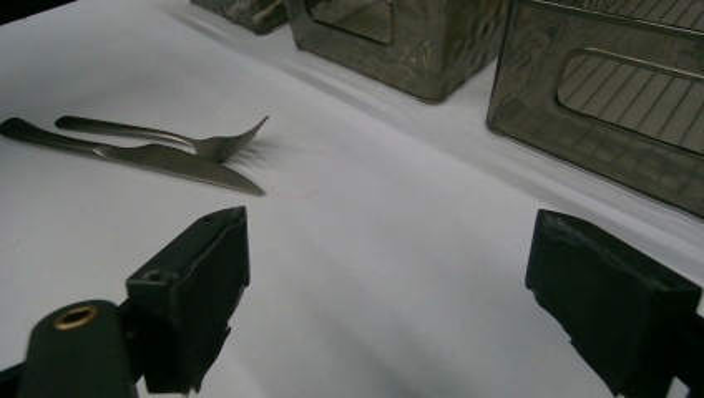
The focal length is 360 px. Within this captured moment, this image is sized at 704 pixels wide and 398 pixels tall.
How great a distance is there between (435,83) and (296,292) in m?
0.152

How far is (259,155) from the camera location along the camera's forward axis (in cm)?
22.4

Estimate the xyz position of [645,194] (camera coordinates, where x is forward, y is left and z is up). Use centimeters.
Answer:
(17.3, -14.2, 0.2)

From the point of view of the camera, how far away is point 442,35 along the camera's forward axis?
20.2 cm

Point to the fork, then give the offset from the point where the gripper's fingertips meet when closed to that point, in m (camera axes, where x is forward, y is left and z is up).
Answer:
[166,133], offset (0.131, 0.134, 0.051)

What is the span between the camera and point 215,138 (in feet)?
0.775

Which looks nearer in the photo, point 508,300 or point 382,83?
point 508,300

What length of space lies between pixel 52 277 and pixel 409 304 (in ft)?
0.587

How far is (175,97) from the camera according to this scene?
281mm

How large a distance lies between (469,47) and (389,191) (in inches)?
4.43

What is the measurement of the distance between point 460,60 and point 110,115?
0.259 meters

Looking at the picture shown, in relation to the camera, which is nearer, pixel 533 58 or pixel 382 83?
pixel 533 58

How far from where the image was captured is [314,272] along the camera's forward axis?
6.55 inches

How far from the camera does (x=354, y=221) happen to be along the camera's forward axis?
0.600ft

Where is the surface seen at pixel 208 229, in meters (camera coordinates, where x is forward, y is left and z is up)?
(0.083, 0.033, -0.007)

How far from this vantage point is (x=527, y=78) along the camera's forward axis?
17.9 cm

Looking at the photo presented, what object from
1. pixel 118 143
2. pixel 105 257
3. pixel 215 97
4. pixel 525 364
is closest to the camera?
pixel 525 364

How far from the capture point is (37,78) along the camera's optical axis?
0.326 metres
